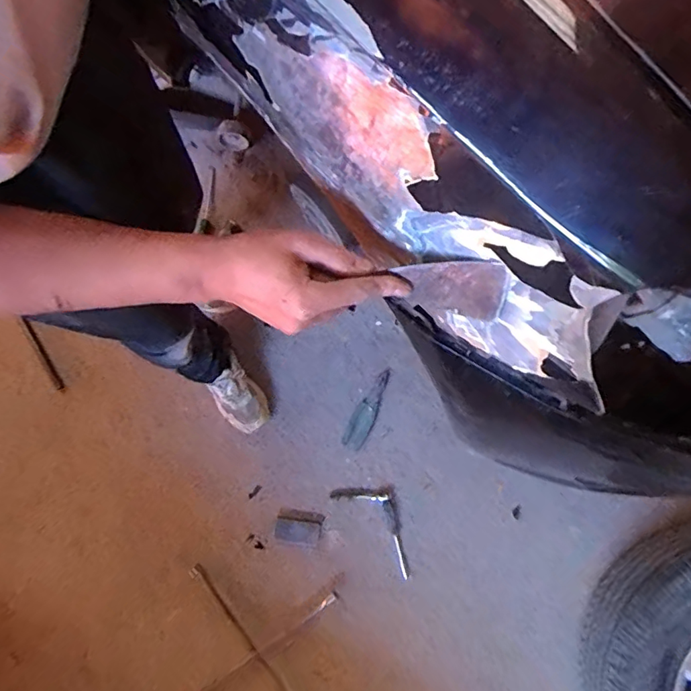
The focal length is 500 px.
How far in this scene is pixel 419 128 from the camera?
335 millimetres

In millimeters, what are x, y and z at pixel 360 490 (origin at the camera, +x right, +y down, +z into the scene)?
(37, 359, 1237)

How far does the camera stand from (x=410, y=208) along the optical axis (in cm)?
38.5

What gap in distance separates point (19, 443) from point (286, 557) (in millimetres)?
822

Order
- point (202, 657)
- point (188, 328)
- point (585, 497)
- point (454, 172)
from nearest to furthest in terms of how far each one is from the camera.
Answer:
1. point (454, 172)
2. point (188, 328)
3. point (202, 657)
4. point (585, 497)

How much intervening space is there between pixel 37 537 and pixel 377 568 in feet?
2.811

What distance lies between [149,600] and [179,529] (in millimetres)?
169

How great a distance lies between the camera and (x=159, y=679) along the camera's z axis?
1219mm

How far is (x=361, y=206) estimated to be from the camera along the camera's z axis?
41.7cm

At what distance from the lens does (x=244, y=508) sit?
1.248m

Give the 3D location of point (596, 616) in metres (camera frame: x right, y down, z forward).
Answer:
(0.567, 0.614, 1.130)

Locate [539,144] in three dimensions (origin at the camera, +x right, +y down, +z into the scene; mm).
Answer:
(122, -126, 314)

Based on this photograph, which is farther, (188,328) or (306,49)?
(188,328)

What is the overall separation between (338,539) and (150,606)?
474mm

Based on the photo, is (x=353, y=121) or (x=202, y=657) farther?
(x=202, y=657)

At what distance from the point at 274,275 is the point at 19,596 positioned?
126.2cm

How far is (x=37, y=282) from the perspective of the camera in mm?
362

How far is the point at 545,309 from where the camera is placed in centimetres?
38.4

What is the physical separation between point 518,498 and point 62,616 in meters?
1.120

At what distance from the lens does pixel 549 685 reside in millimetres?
1151

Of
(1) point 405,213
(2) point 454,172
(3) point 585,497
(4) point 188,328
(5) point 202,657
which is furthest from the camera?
(3) point 585,497

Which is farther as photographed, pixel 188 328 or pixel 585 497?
pixel 585 497

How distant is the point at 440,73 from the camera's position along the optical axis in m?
0.312
